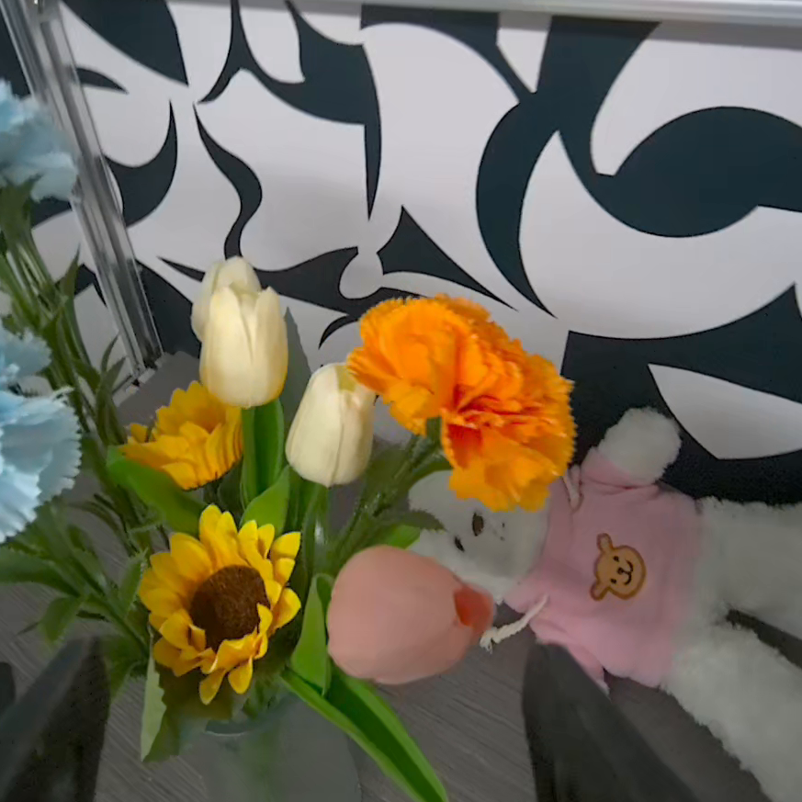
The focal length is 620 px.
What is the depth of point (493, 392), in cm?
18.4
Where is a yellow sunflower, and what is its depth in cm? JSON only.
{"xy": [213, 592], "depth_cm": 24.5}
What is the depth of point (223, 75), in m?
0.49
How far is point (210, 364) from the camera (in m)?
0.22
